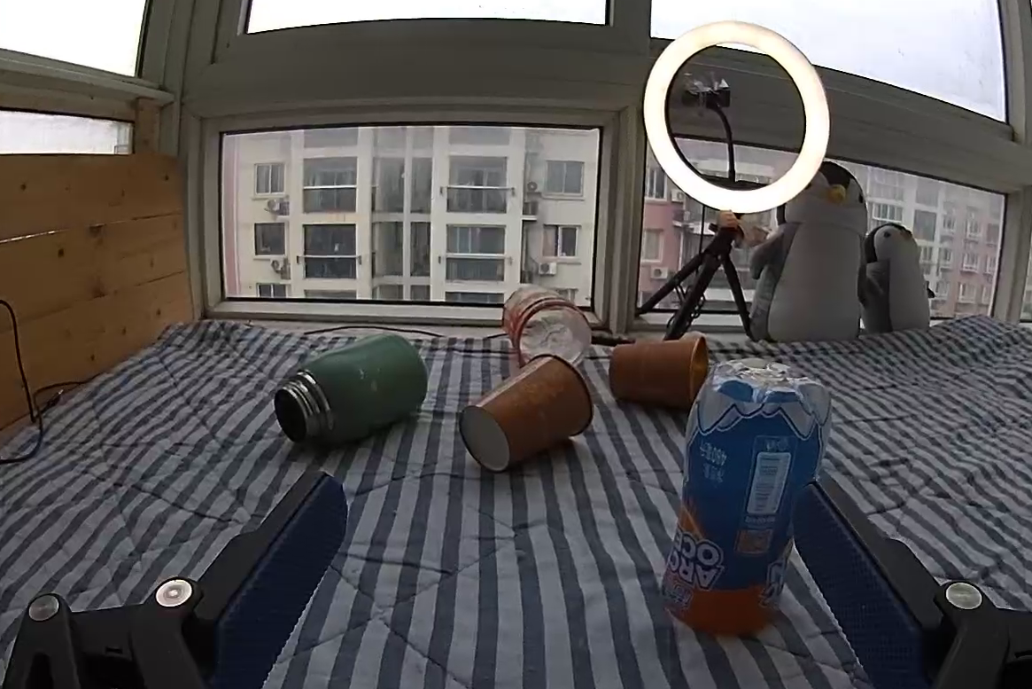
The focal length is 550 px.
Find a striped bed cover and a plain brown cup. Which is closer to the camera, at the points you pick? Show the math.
Striped bed cover: at (486, 636), depth ≈ 22.3 cm
Plain brown cup: at (540, 404), depth ≈ 39.0 cm
Depths: 22.3 < 39.0
Answer: striped bed cover
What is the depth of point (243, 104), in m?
0.693
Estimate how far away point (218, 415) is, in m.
0.413
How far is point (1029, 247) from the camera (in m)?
0.880
